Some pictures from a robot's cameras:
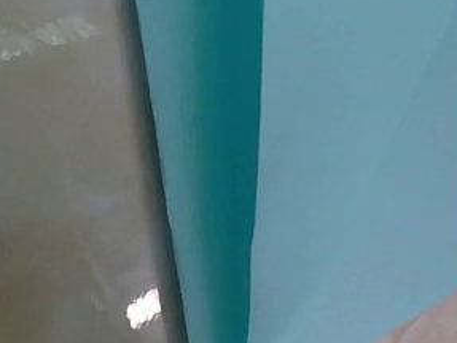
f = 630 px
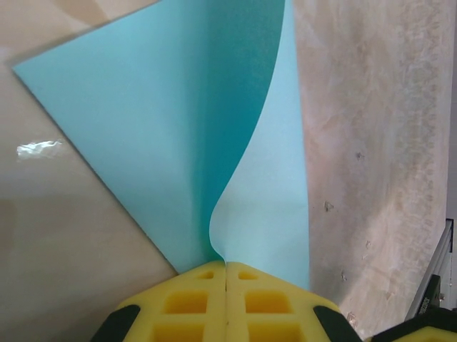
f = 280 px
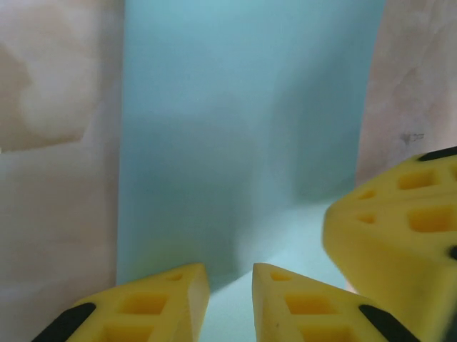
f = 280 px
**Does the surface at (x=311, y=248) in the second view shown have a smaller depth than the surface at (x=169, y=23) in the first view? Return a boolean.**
False

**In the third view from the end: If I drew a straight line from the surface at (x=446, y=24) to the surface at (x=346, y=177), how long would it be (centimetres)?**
4.5cm

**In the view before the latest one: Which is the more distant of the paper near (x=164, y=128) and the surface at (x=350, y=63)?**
The surface at (x=350, y=63)

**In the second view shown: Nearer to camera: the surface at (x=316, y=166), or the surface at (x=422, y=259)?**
The surface at (x=316, y=166)

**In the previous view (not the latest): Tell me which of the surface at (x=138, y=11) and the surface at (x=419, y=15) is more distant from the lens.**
The surface at (x=419, y=15)

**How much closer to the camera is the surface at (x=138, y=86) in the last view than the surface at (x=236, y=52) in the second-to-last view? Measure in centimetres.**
2.1cm

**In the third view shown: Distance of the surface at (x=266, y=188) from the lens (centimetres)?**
9.6cm

